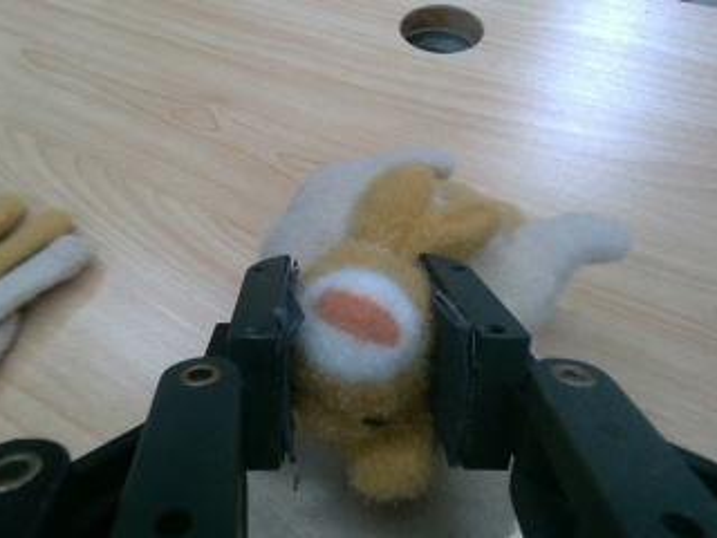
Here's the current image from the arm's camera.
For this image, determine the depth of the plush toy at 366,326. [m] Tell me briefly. I'd estimate 0.089 m.
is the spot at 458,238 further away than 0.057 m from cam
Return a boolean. true
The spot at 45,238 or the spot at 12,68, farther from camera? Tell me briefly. The spot at 12,68 is farther.
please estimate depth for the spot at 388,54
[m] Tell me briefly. Somewhere near 0.285 m.
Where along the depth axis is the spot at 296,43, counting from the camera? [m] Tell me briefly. Looks like 0.290 m.
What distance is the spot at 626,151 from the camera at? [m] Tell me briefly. 0.249 m from the camera.
